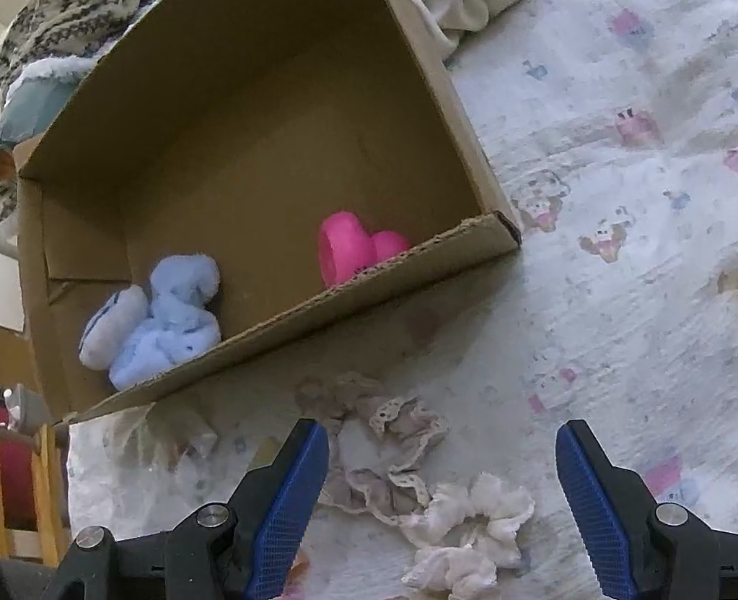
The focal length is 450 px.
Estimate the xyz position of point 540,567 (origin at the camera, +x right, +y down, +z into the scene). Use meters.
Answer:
(0.058, 0.096, 0.129)

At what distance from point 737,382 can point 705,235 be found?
0.194 ft

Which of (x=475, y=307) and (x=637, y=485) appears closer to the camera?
(x=637, y=485)

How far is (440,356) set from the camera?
0.188m

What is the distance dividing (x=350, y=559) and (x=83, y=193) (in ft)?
1.054

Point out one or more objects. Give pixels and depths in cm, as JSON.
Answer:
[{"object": "beige scrunchie", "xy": [377, 444], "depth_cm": 19.2}, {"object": "cream scrunchie", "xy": [471, 545], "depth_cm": 14.1}, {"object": "blue plush toy", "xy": [161, 321], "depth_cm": 25.3}]

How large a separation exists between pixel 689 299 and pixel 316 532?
0.643 ft

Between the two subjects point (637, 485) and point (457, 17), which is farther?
point (457, 17)

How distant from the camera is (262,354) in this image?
243mm

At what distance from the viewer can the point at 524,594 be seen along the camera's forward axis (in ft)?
0.415

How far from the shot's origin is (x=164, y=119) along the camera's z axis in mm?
271

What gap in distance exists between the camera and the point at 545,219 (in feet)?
0.641

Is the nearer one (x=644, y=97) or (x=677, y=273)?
(x=677, y=273)

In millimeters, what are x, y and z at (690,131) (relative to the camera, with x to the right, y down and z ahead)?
(154, -87, 166)

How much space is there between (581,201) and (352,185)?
120mm

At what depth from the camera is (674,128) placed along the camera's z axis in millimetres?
172

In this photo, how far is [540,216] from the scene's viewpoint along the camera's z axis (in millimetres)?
197

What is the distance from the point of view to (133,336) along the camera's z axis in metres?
0.249
